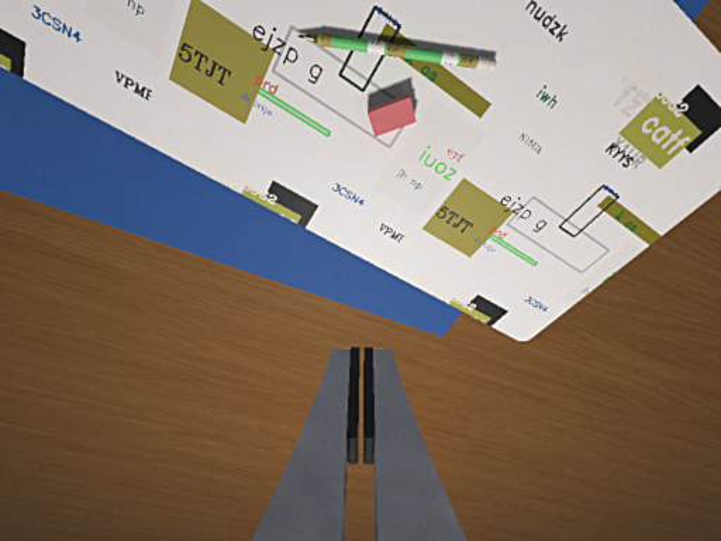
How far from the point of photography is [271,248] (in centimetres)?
34.9

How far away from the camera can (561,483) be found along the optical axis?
6.927ft

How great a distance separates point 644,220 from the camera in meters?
0.327

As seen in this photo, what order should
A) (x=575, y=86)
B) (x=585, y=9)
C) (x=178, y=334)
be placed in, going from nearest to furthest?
(x=585, y=9) < (x=575, y=86) < (x=178, y=334)

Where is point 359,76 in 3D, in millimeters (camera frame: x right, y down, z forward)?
(-1, -141, 263)

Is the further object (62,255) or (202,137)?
(62,255)

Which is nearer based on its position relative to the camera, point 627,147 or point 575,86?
point 575,86

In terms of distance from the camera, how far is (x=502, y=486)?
2.140 metres

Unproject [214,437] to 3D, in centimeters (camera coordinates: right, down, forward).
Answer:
(-75.2, 86.2, 186.9)

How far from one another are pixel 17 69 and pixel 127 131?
0.077 meters

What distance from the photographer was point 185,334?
1441mm

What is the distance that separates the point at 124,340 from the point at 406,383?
1185mm

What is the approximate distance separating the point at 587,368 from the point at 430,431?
78.2 cm

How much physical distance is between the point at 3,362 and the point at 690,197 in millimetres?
2246

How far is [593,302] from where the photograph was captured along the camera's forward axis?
4.335 feet

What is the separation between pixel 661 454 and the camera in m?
1.913

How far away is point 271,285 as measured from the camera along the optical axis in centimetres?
129.4

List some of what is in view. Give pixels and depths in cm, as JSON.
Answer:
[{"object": "block", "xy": [392, 116], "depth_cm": 26.5}, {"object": "pen", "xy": [402, 51], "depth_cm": 24.7}]
